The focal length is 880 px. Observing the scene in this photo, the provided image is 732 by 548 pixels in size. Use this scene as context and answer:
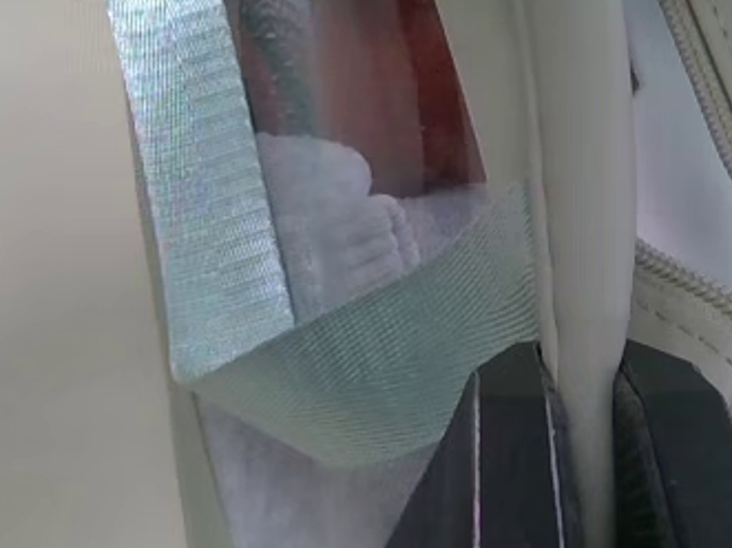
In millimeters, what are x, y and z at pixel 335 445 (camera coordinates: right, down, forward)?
(-4, 25, 130)

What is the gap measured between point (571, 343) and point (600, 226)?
0.01 m

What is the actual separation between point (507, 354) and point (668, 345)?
0.02 meters

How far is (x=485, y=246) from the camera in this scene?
0.10 meters

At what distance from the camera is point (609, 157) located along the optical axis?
0.08 m

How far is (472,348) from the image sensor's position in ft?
0.34

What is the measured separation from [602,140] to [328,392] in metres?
0.06

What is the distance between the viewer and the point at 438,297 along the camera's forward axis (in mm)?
106

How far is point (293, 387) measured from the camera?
0.13 metres

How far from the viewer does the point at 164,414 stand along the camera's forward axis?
18.9 centimetres

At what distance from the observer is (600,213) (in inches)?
3.19

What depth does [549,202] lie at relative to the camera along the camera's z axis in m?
0.08

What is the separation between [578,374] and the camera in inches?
3.05

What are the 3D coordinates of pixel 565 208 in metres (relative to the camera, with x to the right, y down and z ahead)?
(0.019, -0.006, 0.082)

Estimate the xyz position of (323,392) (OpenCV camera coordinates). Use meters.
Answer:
(-0.006, 0.017, 0.124)
